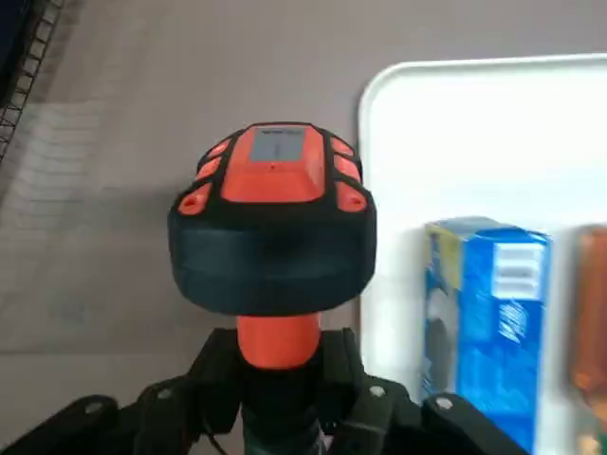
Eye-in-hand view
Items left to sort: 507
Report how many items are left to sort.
There are 507 items left to sort.

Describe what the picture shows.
A black gripper holds a black and red handheld device over a grey-brown surface, next to a white tray with a blue package and an orange-brown item on it.

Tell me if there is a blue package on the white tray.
Yes, there is a blue package on the white tray.

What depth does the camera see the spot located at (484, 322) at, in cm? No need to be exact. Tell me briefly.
Approximately 22 centimetres.

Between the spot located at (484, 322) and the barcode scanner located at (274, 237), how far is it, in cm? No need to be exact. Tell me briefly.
Just about 18 centimetres.

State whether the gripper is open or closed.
The gripper is closed around the handle of a black and red device.

